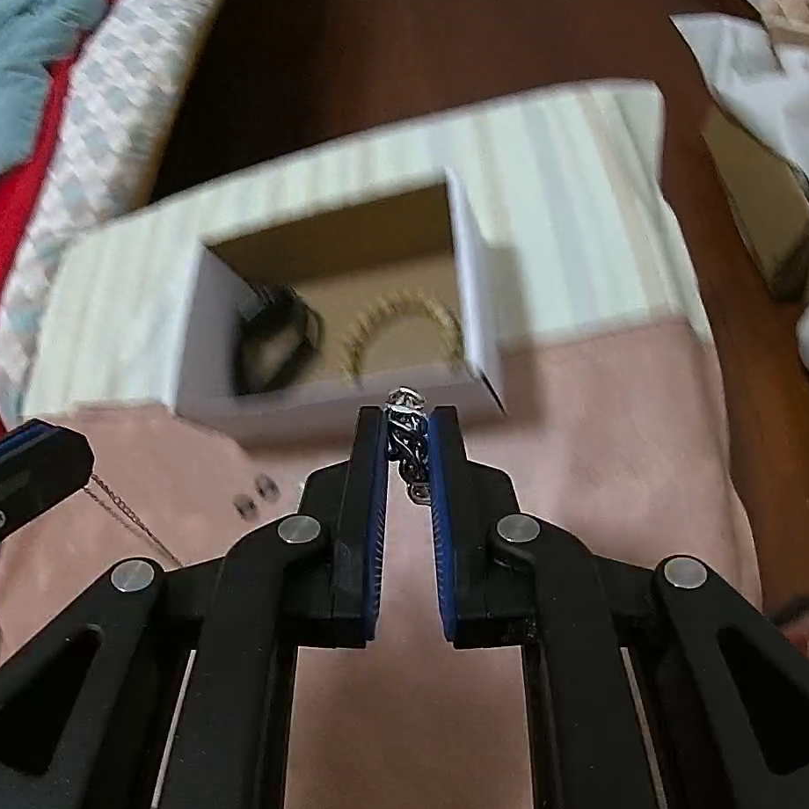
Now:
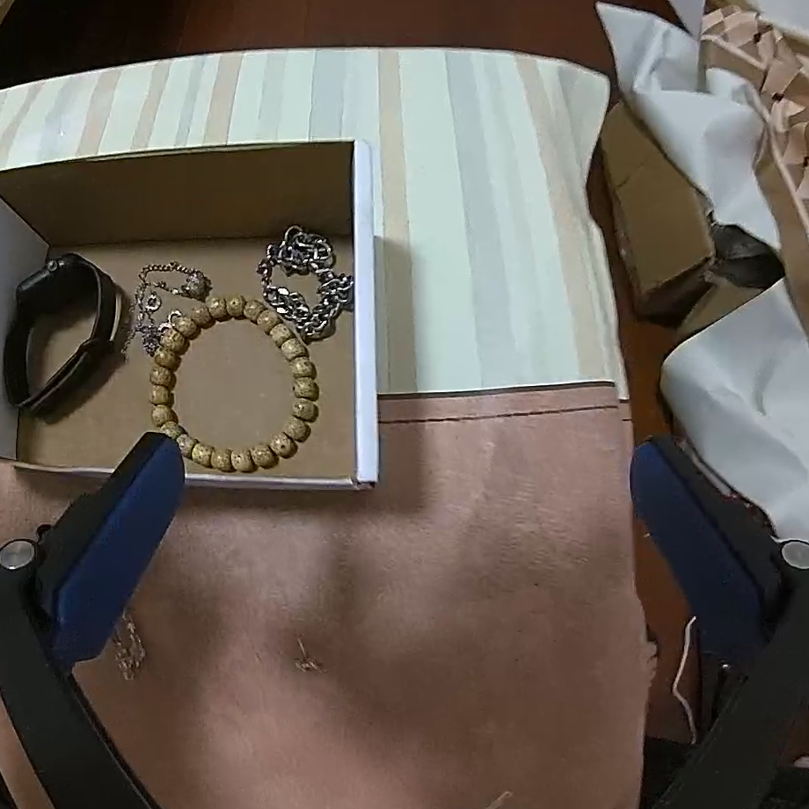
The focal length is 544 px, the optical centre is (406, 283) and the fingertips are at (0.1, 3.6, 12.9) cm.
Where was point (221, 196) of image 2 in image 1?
[375, 229]
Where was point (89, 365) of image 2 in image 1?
[297, 361]
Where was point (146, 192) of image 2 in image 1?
[324, 238]
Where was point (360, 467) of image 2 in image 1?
[474, 369]
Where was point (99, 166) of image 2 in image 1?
[287, 226]
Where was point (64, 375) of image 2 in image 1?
[278, 369]
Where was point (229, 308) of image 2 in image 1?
[392, 306]
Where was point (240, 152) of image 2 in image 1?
[387, 199]
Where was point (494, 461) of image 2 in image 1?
[588, 375]
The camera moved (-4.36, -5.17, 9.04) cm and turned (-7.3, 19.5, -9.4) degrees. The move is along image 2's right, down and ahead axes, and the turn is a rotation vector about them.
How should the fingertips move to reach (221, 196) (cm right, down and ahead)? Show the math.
In image 1: (375, 229)
Lens distortion: small
With the camera's turn undone = (375, 229) rotated by (7.3, -19.5, 9.4) degrees = (192, 129)
Shift in y = 129 - 196 = -67 px
Pixels from centre = 129 - 283 = -154 px
Depth = (focal length × move down - pixels from centre × move ahead) / shift = (544 × (-5.17) - (-154) × 9.04) / (-67) = (-2812.48 - (-1392.16)) / (-67) = -1420.32 / (-67) = 21.2 cm
Right of the camera ≈ -7.6 cm
Down from the camera ≈ -3.6 cm
Offset = (right, down, depth) - fingertips = (-7.6, -3.6, 21.2) - (0.1, 3.6, 12.9) = (-7.7, -7.2, 8.3) cm
Between the fingers? no
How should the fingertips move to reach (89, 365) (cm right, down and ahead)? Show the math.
In image 1: (297, 361)
Lens distortion: too large to triangulate
Estimated depth ≈ 21.4 cm
Right of the camera ≈ -14.4 cm
Down from the camera ≈ 3.7 cm
Offset = (right, down, depth) - fingertips = (-14.4, 3.7, 21.4) - (0.1, 3.6, 12.9) = (-14.5, 0.1, 8.5) cm
Between the fingers? no
